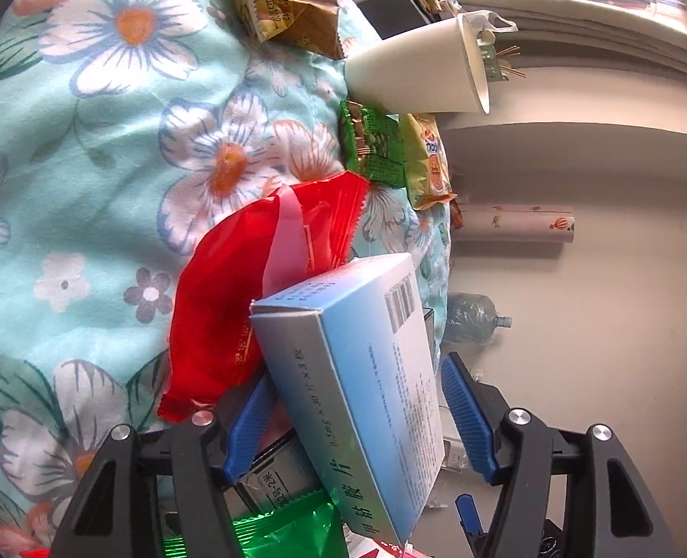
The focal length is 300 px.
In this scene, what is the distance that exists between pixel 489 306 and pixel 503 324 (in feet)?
0.41

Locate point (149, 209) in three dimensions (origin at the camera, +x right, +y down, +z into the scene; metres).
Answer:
(-0.061, -0.022, 0.079)

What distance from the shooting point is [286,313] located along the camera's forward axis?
8.2 cm

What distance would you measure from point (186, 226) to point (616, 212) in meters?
1.83

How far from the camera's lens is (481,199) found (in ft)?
5.09

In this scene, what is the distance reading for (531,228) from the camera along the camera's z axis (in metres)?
1.22

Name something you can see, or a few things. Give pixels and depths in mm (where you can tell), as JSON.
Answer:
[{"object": "green bag", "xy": [284, 556]}, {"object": "box", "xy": [357, 404], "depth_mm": 86}, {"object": "red wrapper", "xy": [225, 306], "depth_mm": 88}]

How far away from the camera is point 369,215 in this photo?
18.3 centimetres

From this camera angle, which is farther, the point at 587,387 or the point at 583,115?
the point at 587,387

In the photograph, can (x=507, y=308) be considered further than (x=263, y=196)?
Yes

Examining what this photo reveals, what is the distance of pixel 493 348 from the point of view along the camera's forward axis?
1529mm

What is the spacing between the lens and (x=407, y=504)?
10.3 centimetres

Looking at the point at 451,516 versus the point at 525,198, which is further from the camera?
the point at 451,516

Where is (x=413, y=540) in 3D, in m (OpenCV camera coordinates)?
(0.533, 2.171, 1.748)

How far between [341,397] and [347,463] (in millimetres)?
33

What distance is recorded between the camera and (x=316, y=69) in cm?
14.4

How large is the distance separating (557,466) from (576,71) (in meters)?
1.40

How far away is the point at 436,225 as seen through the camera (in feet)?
0.95
